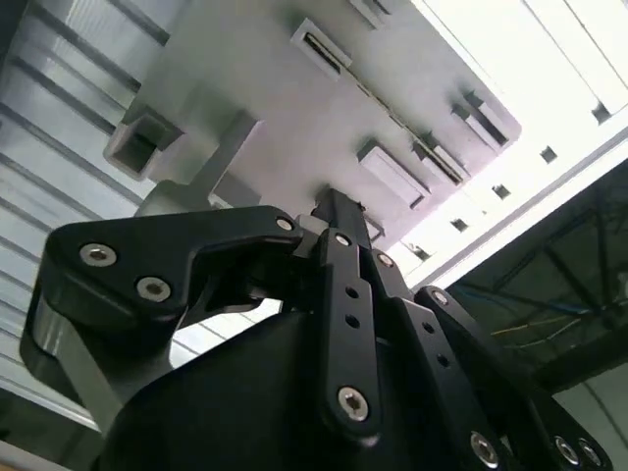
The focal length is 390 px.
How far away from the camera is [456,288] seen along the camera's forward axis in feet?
4.279

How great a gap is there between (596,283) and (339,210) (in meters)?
1.471

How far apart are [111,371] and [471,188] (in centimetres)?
28.3

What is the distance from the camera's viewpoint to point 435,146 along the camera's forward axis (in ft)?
0.826

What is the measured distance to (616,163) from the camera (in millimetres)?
278

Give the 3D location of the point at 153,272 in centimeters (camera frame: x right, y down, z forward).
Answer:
(-3.1, 0.8, 7.6)

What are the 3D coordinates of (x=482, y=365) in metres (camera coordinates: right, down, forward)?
(0.045, 0.035, 0.102)

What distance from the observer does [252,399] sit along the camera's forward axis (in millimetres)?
65

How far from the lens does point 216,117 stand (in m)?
0.269

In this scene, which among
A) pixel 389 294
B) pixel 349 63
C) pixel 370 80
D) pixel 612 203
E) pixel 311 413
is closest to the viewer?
pixel 311 413

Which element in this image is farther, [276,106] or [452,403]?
[276,106]

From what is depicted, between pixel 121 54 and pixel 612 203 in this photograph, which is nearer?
pixel 121 54

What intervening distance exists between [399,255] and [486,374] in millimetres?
232

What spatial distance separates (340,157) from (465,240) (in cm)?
13.0

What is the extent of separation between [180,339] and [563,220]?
1188mm

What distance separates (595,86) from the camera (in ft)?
0.833

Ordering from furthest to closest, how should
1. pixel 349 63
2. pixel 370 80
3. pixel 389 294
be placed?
1. pixel 370 80
2. pixel 349 63
3. pixel 389 294

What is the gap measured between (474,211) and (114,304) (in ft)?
0.952

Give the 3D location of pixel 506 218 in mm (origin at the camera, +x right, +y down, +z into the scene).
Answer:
(156, -11, 310)

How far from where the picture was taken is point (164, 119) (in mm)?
271

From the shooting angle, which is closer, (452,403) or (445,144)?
(452,403)

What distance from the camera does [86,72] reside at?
26.2 cm

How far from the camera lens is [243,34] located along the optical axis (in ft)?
0.792
